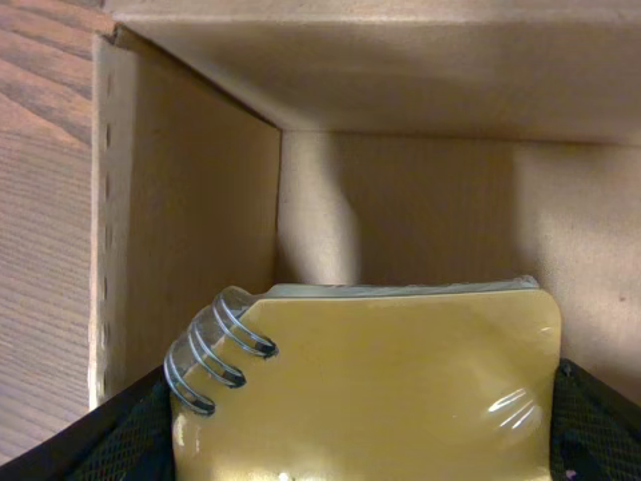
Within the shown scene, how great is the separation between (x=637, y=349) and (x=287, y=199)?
151mm

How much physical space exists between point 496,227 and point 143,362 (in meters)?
0.13

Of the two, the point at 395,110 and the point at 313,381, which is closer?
the point at 313,381

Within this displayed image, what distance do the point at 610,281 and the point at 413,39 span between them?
0.13m

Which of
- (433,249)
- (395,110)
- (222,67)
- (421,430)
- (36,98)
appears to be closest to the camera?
(421,430)

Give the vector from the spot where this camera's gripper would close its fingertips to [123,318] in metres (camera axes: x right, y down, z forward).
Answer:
(-0.052, -0.017, 0.007)

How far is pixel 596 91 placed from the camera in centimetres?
10.3

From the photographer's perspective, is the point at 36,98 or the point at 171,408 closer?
the point at 171,408

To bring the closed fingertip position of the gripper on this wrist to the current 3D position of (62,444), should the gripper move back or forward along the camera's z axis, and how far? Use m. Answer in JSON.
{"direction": "back", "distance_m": 0.031}

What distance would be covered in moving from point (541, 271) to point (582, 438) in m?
0.10

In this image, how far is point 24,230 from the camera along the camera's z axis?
21.5 centimetres

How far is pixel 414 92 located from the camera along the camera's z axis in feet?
0.39

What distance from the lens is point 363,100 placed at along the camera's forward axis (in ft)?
0.43

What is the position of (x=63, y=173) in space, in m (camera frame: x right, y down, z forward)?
(-0.117, -0.031, 0.208)

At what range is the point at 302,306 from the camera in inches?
3.34

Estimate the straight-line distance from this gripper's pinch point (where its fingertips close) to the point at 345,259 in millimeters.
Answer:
90

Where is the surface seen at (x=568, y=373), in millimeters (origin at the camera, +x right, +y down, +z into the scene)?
(48, 26, 80)

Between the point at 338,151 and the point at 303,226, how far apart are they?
0.03 meters

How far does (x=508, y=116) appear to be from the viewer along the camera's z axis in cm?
13.2

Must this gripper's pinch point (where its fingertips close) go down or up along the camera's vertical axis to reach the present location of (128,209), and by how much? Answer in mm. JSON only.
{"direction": "up", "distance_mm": 41}

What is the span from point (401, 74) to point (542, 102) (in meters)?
0.04

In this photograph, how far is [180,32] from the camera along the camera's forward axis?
93mm

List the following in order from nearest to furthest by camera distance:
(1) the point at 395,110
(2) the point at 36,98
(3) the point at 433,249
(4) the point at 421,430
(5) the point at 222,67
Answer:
(4) the point at 421,430 → (5) the point at 222,67 → (1) the point at 395,110 → (3) the point at 433,249 → (2) the point at 36,98

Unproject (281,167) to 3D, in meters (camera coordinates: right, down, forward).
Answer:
(-0.016, -0.031, 0.184)

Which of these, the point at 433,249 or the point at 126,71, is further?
the point at 433,249

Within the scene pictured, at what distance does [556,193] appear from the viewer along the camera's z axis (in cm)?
16.0

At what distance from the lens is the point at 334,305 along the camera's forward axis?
0.08 metres
